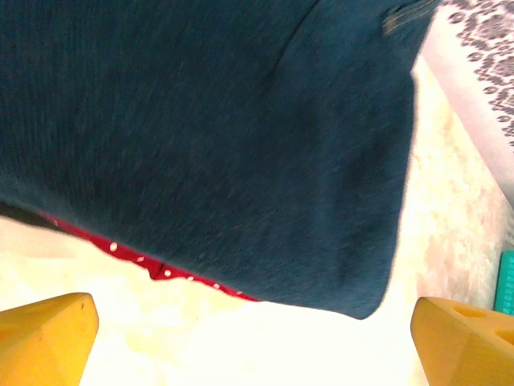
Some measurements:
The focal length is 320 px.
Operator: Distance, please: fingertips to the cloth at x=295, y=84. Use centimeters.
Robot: Approximately 10.1 centimeters
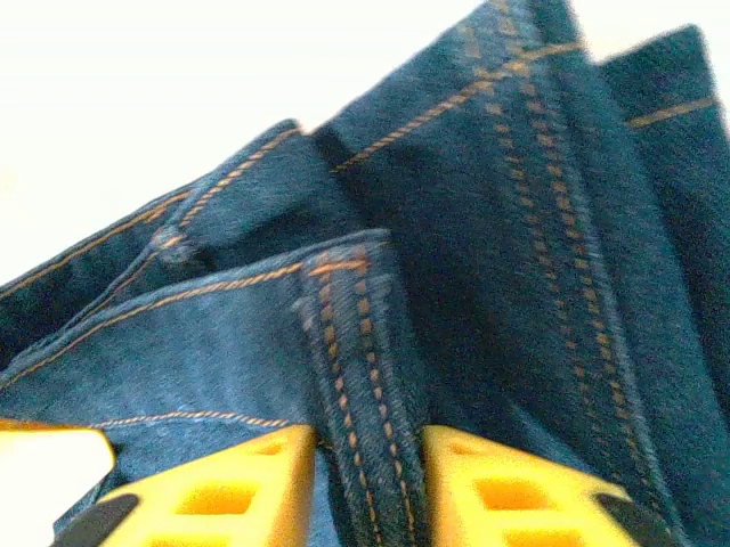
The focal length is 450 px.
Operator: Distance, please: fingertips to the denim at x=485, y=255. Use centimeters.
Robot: Approximately 4.8 centimeters
